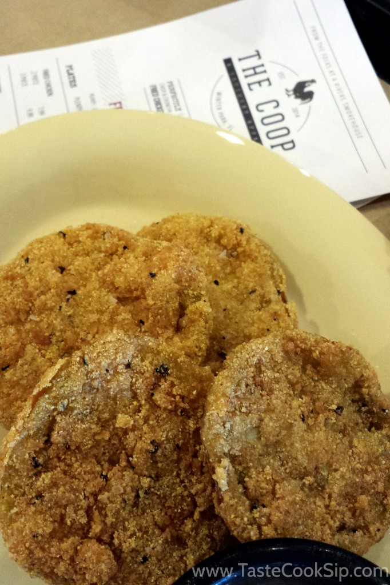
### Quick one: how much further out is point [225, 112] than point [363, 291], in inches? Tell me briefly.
Something like 2.0 inches.

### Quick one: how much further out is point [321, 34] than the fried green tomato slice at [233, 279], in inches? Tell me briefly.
Something like 2.8 inches.

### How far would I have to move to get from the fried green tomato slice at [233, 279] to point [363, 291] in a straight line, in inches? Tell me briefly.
Best guess: 2.1 inches.

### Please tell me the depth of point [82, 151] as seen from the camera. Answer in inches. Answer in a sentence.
I'd say 10.5 inches.

